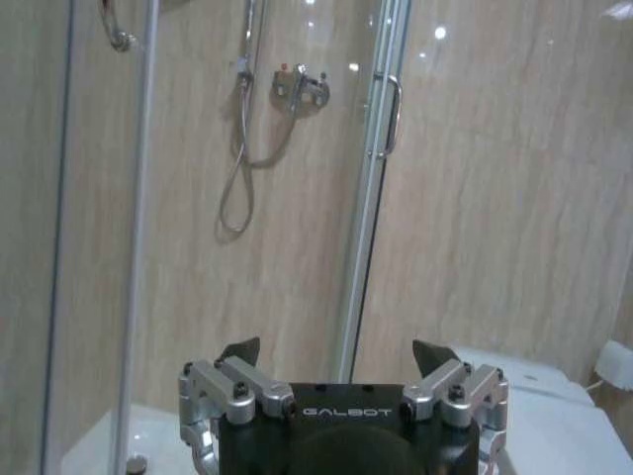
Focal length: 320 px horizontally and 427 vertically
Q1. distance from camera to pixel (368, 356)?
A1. 1.241 metres

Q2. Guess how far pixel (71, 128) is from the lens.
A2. 0.424 metres

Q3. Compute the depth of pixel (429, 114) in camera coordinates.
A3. 1.176 metres

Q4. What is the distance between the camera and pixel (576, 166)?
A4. 1.202 metres

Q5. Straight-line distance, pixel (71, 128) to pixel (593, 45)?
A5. 1.571 metres

